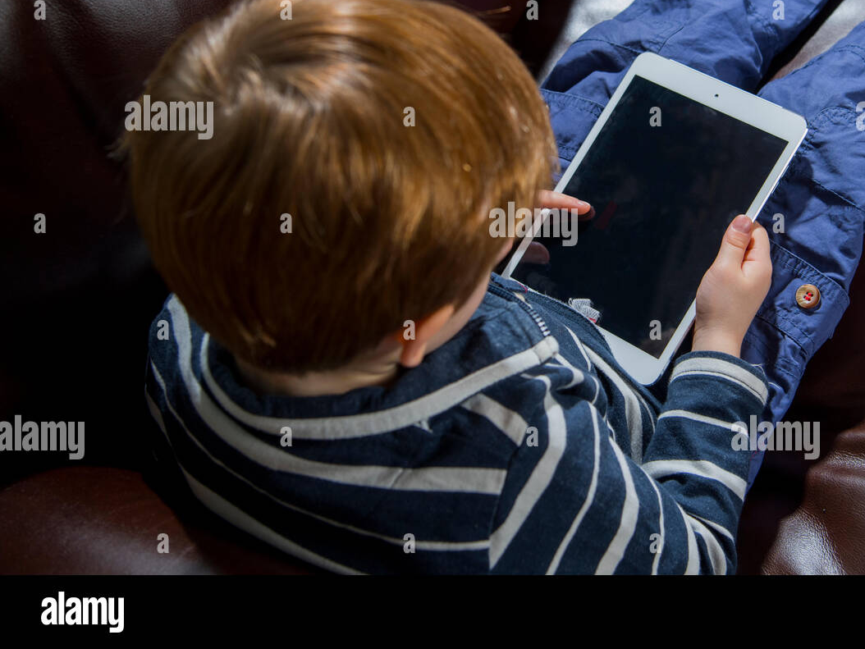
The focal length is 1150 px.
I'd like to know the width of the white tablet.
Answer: about 11.1 cm
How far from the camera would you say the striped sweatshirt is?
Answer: about 55.8 cm
